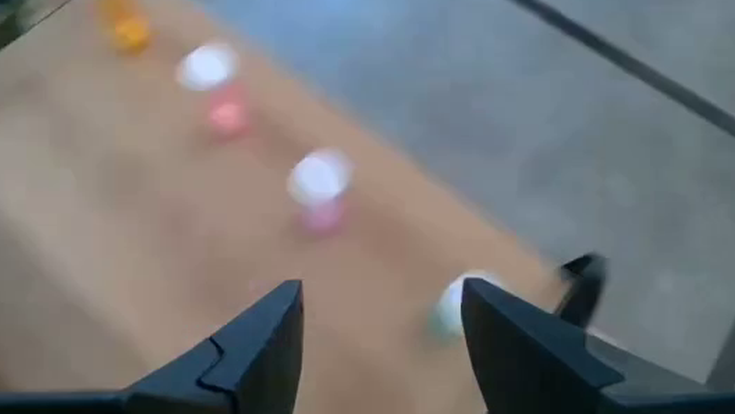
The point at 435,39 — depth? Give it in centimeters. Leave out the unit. 138.2
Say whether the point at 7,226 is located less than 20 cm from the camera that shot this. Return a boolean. false
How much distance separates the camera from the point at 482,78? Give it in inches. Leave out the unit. 53.2
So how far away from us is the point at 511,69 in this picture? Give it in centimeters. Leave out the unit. 137.3
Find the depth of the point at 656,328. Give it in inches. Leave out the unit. 45.1
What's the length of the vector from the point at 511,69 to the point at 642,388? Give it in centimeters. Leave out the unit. 143.8
